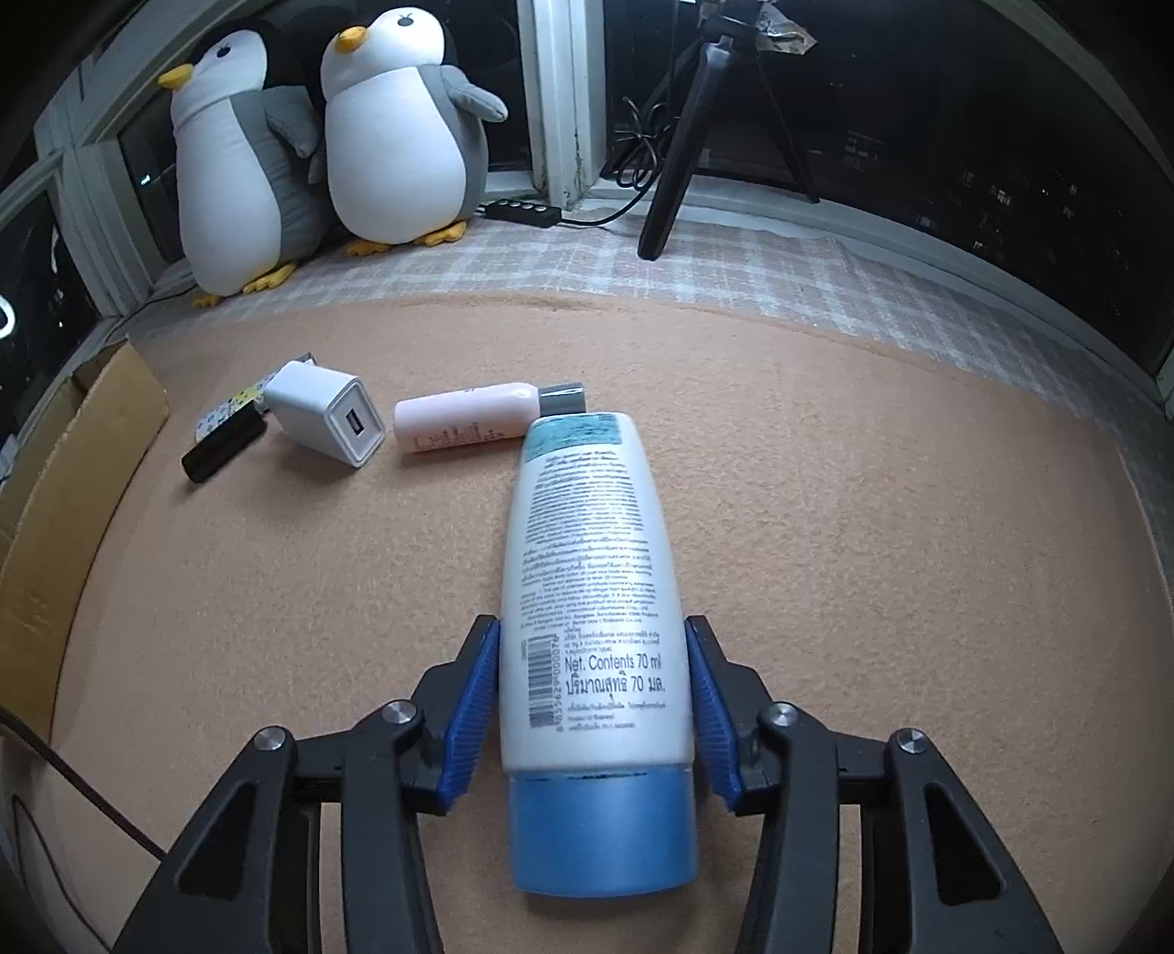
<question>Does dragging the black stick at x=219, y=448 rightward take it away from the middle of the image?
a. no
b. yes</question>
<answer>a</answer>
<question>For a person standing opposite the camera and facing it, which side of the tripod at x=682, y=139 is the pink tube at x=469, y=422 on from their point of view, right or left?
a. left
b. right</question>
<answer>b</answer>
<question>Reading the image from right to left, which do you come to first, the white lotion bottle at x=591, y=557 or the black stick at x=219, y=448?
a. the black stick
b. the white lotion bottle</question>
<answer>b</answer>
<question>Moving the center of a region of interest from the pink tube at x=469, y=422 over to the tripod at x=682, y=139, is the horizontal move to the right or left?
a. left
b. right</question>
<answer>b</answer>
<question>After rotating the image 360 degrees, is the white USB charger at x=326, y=422 on the left or right of the white lotion bottle at x=591, y=557?
a. right
b. left</question>
<answer>b</answer>
